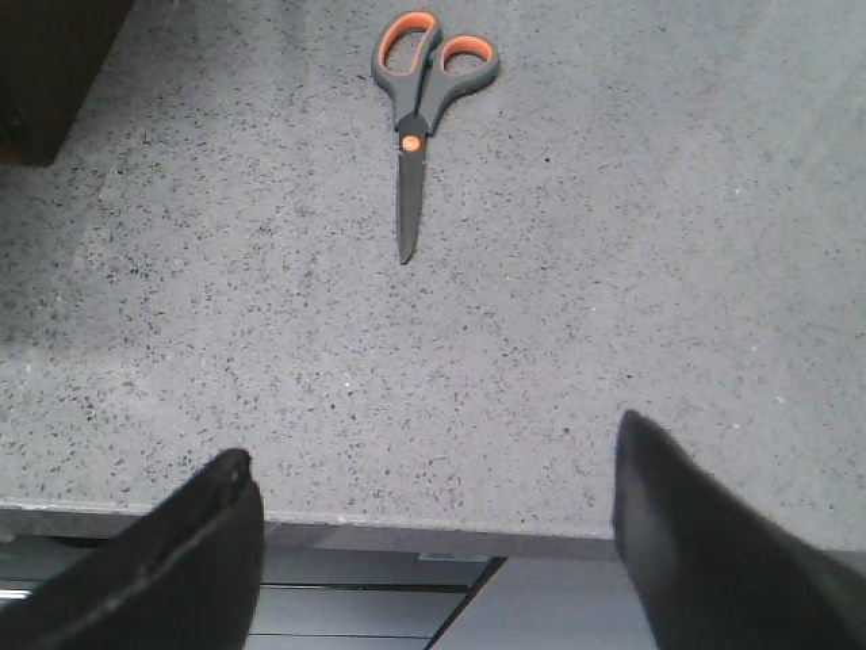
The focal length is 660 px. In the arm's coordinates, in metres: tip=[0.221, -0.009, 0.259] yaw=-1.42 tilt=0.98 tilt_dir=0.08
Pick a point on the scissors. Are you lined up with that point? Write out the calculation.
Scissors: at (422, 91)
Where the gripper would land, going straight down: (405, 645)
Error right in the picture: about 0.006 m
Error up in the picture: about 0.300 m
Picture right, in the arm's axes = (cos(yaw), sin(yaw)) = (cos(-1.42), sin(-1.42)) = (0.150, -0.989)
Picture up, in the arm's axes = (-sin(yaw), cos(yaw)) = (0.989, 0.150)
Move = error right * picture right + error up * picture up = 0.006 * (0.150, -0.989) + 0.300 * (0.989, 0.150) = (0.298, 0.039) m
New position = tip + move = (0.221, -0.009) + (0.298, 0.039) = (0.519, 0.030) m
Length of the move = sqrt(0.298^2 + 0.039^2) = 0.301 m
Lined up (within 0.02 m)? 0.301 >= 0.02, so no
